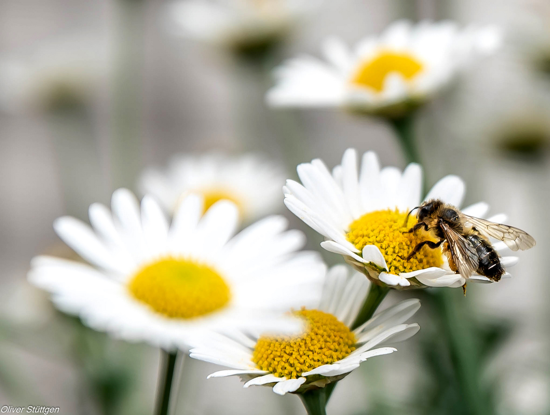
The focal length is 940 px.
Can you tell how far the out-of-focus white flower located at 178,270 is from the camera (mm)? A rough figure will do.
121 millimeters
Is the green stem located at 406,136 or is the bee located at 466,239 the farther one from the camera?
The green stem
What would the out-of-focus white flower located at 178,270 measure tip to tip (mm)? A rough figure will do.
37 millimeters
Find the distance between the yellow disc floret located at 305,346 and the camera. [mm] A rough figure will do.
111 millimeters
